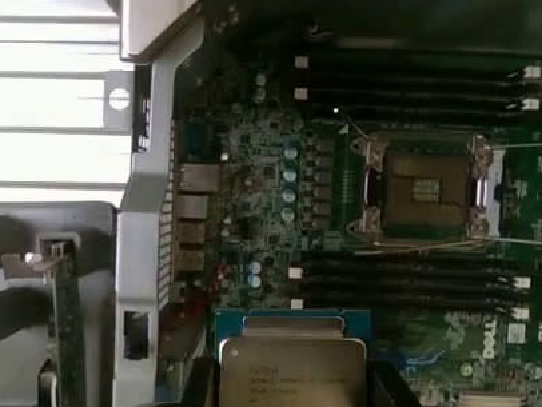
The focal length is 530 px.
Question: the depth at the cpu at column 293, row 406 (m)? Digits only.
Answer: 0.130

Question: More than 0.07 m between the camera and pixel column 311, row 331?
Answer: yes

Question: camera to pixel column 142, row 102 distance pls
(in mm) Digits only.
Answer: 223

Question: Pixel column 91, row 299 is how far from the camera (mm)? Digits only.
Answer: 372

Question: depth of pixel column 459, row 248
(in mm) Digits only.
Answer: 361

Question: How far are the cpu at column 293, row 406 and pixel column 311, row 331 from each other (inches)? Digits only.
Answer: 0.8

